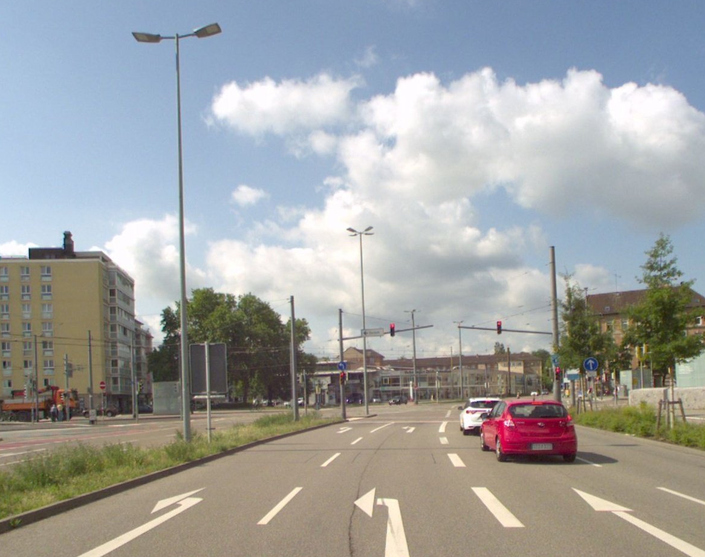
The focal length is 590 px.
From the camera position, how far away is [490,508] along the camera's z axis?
749 centimetres

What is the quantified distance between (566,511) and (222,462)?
8387 mm

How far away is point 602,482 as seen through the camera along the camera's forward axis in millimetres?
9671

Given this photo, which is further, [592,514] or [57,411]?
[57,411]

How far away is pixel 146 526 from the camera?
21.2 ft

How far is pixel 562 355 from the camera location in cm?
3089

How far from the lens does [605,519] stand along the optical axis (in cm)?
675

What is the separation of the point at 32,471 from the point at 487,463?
9.19m

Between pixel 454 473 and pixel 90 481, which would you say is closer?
pixel 90 481

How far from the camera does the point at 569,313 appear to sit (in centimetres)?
2982

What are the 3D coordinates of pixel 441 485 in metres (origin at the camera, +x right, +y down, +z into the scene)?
(1.51, 3.44, 9.51)

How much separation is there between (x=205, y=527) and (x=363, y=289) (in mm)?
40555

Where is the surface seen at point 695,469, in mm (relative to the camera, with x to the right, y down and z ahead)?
(6846, 3757, 11435)

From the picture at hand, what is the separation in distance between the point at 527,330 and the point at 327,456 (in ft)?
88.1

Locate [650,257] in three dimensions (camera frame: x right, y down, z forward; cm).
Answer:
(931, -54, 1916)

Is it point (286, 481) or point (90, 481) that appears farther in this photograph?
point (286, 481)

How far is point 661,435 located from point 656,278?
476cm

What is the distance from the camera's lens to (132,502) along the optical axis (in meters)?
7.98

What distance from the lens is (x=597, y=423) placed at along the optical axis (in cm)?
2377

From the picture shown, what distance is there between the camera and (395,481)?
32.5 ft

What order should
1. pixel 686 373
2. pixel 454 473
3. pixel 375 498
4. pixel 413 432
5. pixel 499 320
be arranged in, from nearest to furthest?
pixel 375 498 → pixel 454 473 → pixel 413 432 → pixel 499 320 → pixel 686 373

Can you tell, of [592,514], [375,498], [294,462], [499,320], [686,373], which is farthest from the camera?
[686,373]

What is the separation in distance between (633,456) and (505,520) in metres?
8.54
